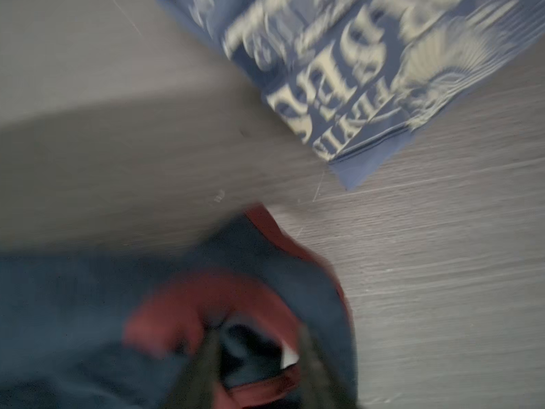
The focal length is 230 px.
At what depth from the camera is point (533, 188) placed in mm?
200

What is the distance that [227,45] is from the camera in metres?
0.156

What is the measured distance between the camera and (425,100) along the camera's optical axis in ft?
0.559

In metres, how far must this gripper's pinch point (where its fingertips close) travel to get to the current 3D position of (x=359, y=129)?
0.144

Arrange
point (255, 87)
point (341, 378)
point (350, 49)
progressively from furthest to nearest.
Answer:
point (255, 87)
point (350, 49)
point (341, 378)

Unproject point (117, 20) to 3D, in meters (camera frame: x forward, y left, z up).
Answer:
(0.204, 0.143, 0.158)

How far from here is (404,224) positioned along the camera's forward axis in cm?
20.8

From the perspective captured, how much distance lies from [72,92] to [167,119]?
3.88 inches

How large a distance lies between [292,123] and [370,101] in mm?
55

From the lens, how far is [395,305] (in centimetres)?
21.6

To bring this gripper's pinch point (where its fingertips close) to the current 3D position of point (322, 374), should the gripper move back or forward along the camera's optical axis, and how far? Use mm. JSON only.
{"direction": "back", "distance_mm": 19}

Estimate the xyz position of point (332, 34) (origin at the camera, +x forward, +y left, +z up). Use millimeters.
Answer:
(149, -38, 102)

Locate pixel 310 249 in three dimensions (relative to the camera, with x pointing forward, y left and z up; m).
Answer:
(0.215, -0.034, -0.039)

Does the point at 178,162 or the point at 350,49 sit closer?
the point at 350,49

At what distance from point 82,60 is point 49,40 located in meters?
0.038

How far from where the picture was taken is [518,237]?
204 mm

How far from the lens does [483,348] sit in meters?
0.216

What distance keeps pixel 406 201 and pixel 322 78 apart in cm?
12.5

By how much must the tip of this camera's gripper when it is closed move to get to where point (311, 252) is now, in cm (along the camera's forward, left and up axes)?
(12.1, -4.1, 0.9)

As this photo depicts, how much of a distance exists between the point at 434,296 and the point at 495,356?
0.247 feet

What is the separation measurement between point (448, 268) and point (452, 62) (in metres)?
0.156

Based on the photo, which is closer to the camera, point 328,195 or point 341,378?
point 341,378

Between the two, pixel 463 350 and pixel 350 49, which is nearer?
pixel 350 49

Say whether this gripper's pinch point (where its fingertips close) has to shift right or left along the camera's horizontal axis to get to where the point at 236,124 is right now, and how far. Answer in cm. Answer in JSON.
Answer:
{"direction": "left", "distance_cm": 2.8}

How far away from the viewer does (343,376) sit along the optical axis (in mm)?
69

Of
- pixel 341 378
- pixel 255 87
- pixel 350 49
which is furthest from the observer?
pixel 255 87

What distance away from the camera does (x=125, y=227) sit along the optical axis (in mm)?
223
